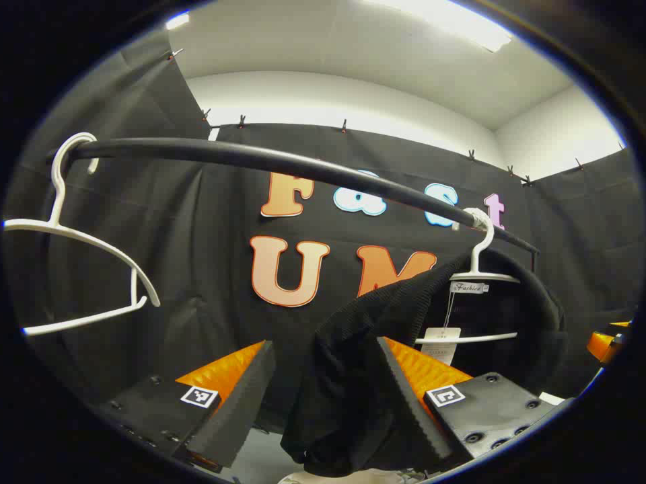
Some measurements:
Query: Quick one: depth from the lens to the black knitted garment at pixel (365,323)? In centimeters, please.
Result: Approximately 25.8 centimeters.
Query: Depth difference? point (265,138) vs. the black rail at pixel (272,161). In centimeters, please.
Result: Approximately 92.1 centimeters.
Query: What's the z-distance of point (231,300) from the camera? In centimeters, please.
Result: Approximately 95.0 centimeters.
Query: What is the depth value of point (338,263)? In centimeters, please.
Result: Approximately 92.9 centimeters.
